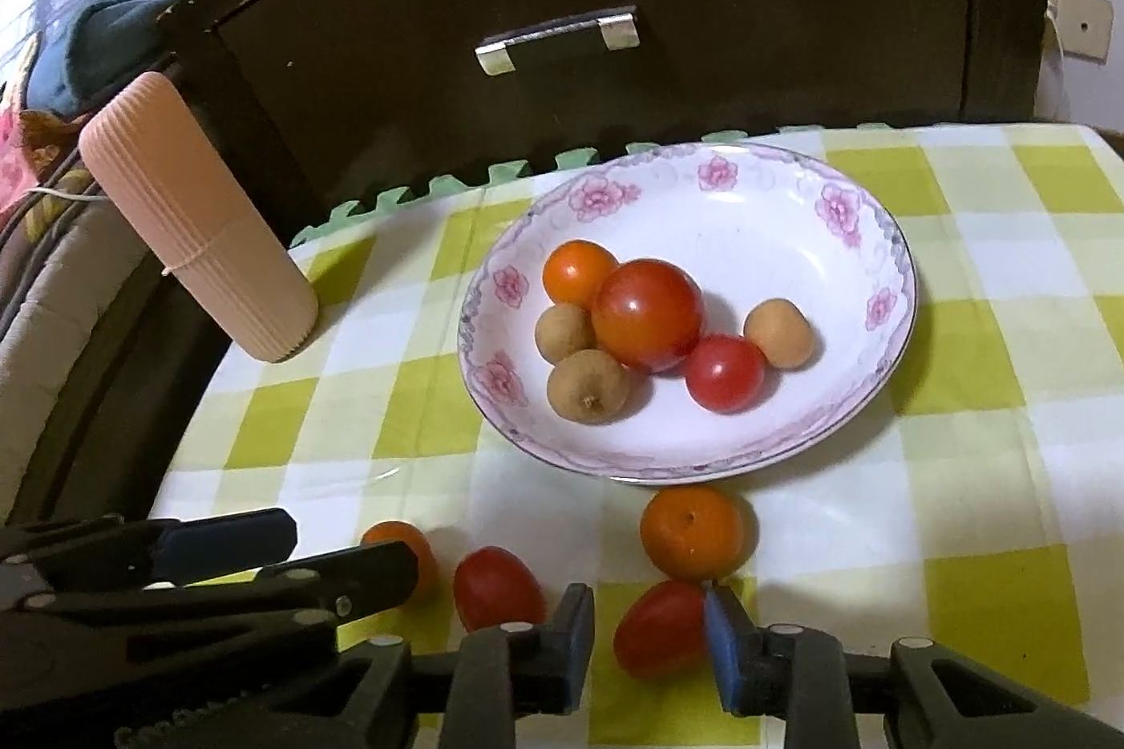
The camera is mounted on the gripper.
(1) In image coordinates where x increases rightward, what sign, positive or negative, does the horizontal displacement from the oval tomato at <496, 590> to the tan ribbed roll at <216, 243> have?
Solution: Negative
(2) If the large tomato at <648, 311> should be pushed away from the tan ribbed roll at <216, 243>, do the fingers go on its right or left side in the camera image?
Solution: Left
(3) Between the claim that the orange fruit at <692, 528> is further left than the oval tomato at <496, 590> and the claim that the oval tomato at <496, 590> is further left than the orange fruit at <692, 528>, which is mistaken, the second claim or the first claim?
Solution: The first claim
